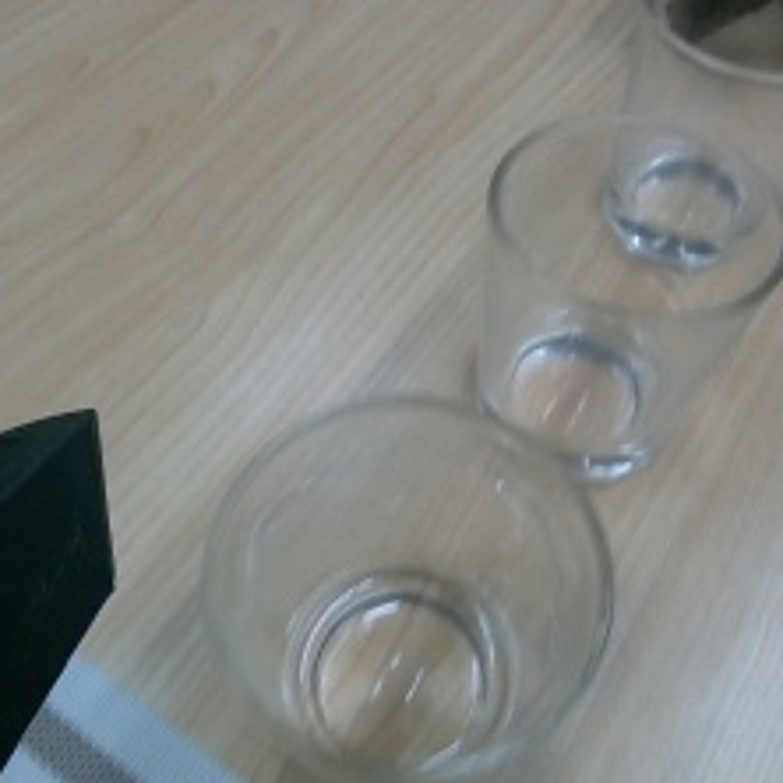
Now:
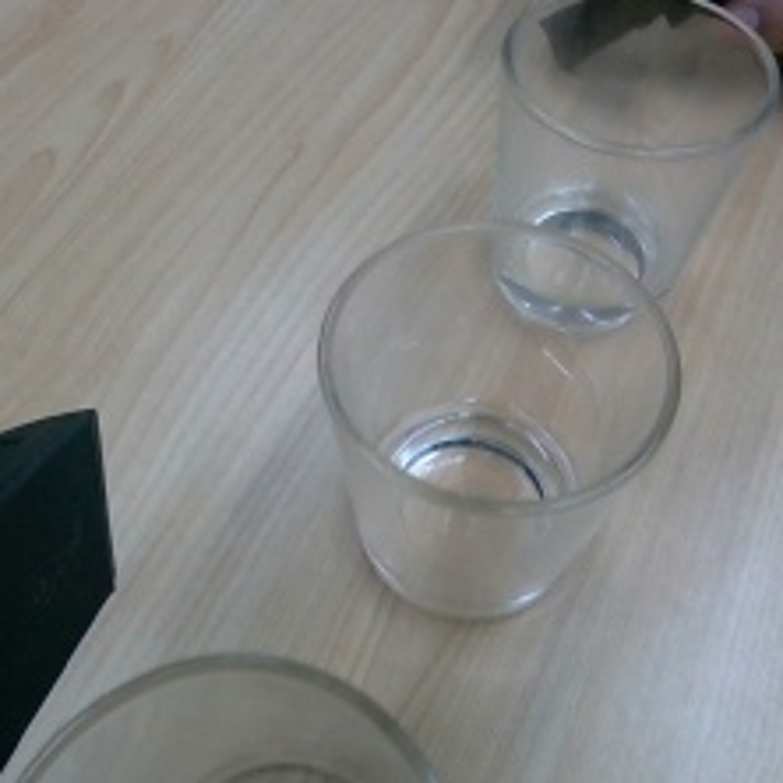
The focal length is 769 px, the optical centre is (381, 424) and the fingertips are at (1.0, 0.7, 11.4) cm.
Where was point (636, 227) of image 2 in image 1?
[736, 174]
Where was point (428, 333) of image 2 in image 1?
[546, 254]
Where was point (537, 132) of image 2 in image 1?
[670, 62]
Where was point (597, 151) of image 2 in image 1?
[721, 78]
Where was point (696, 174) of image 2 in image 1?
out of view
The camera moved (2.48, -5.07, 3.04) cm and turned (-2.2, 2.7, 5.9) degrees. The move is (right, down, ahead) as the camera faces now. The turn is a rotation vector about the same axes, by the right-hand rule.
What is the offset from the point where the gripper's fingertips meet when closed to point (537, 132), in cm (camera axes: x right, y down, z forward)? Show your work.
Match in image 1: (670, 62)
Lens distortion: small
Without the rotation = (670, 62) rotated by (2.2, -2.7, -5.9) degrees = (594, 5)
Shift in y = 5 - 132 = -127 px
Pixels from centre = 5 - 424 = -419 px
Depth = (focal length * move down - pixels from centre * move ahead) / shift = (769 * (-5.07) - (-419) * 3.04) / (-127) = (-3898.83 - (-1273.76)) / (-127) = -2625.07 / (-127) = 20.7 cm
Right of the camera = (x - centre x) * depth / focal length = (537 - 381) * 20.7 / 769 = 4.2 cm
Down from the camera = (y - centre y) * depth / focal length = (132 - 424) * 20.7 / 769 = -7.9 cm
From the fingertips = (right, down, depth) - fingertips = (4.2, -7.9, 20.7) - (1.0, 0.7, 11.4) = (3.2, -8.6, 9.3) cm
Between the fingers? no
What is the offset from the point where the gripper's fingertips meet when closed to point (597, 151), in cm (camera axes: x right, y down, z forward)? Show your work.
Match in image 1: (721, 78)
Lens distortion: small
Without the rotation = (721, 78) rotated by (2.2, -2.7, -5.9) degrees = (646, 17)
Shift in y = 17 - 151 = -134 px
Pixels from centre = 17 - 424 = -407 px
Depth = (focal length * move down - pixels from centre * move ahead) / shift = (769 * (-5.07) - (-407) * 3.04) / (-134) = (-3898.83 - (-1237.28)) / (-134) = -2661.55 / (-134) = 19.9 cm
Right of the camera = (x - centre x) * depth / focal length = (597 - 381) * 19.9 / 769 = 5.6 cm
Down from the camera = (y - centre y) * depth / focal length = (151 - 424) * 19.9 / 769 = -7.1 cm
From the fingertips = (right, down, depth) - fingertips = (5.6, -7.1, 19.9) - (1.0, 0.7, 11.4) = (4.6, -7.8, 8.5) cm
Between the fingers? no
